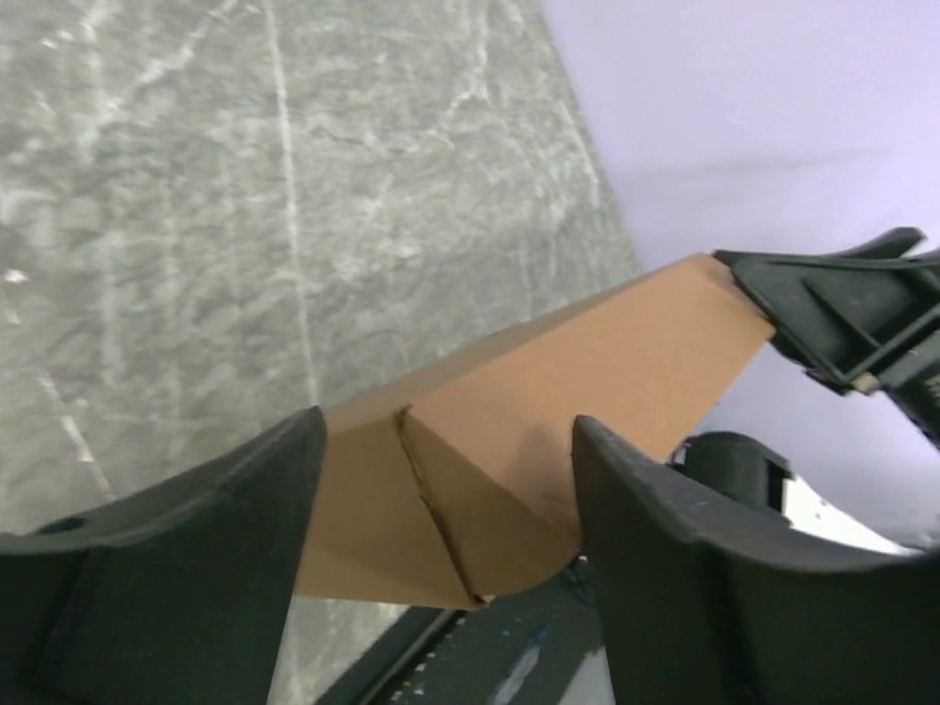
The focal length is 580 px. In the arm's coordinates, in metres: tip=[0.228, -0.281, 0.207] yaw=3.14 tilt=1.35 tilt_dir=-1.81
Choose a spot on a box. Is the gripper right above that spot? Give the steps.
Box: pixel (445, 507)
Going straight down, the gripper lands at: (424, 429)
Offset right in the picture ≈ 0.011 m
Offset up in the picture ≈ -0.020 m
Picture right, in the arm's axes = (cos(yaw), sin(yaw)) = (cos(3.14), sin(3.14)) = (-1.000, 0.002)
Picture up, in the arm's axes = (-sin(yaw), cos(yaw)) = (-0.002, -1.000)
Move = offset right * picture right + offset up * picture up = 0.011 * (-1.000, 0.002) + (-0.020) * (-0.002, -1.000) = (-0.011, 0.020) m
Goal = tip + move = (0.228, -0.281) + (-0.011, 0.020) = (0.217, -0.261) m
Distance to move = sqrt((-0.011)^2 + 0.020^2) = 0.023 m
Lined up (within 0.02 m)? 0.023 >= 0.02, so no
